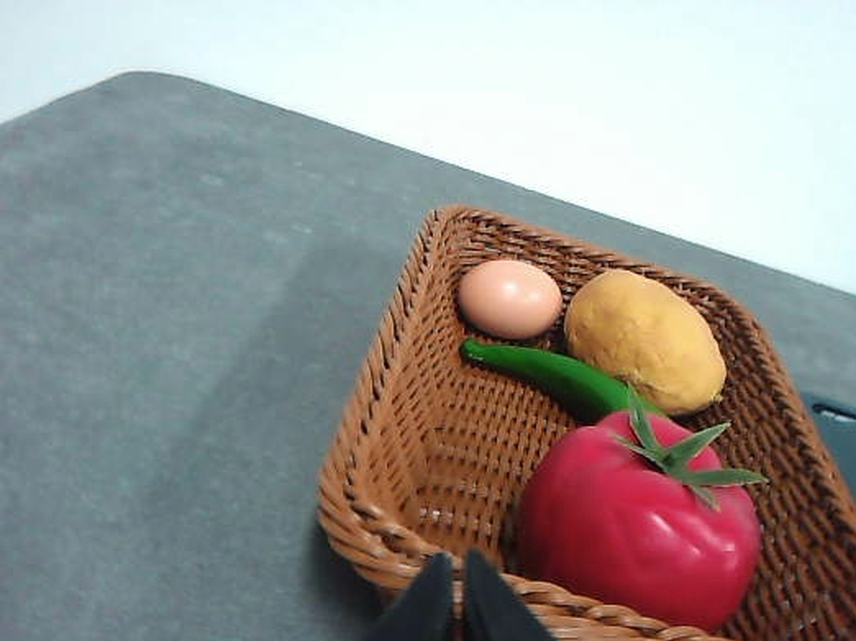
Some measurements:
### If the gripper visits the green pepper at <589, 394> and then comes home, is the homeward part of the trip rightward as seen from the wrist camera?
no

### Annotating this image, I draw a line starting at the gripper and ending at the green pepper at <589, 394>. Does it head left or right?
right

